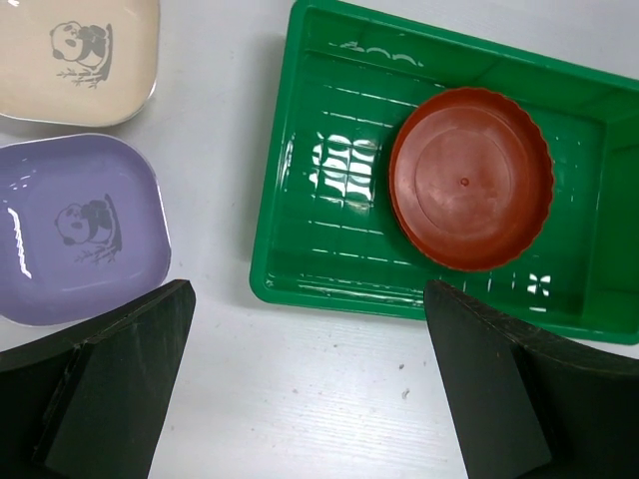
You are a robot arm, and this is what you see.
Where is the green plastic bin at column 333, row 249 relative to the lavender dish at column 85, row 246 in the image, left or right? Right
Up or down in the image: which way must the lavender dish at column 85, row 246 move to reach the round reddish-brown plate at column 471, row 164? Up
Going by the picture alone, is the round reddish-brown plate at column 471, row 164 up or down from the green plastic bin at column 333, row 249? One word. Up
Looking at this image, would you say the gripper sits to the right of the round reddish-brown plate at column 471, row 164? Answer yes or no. No
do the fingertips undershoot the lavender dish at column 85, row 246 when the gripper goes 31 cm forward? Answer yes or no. No
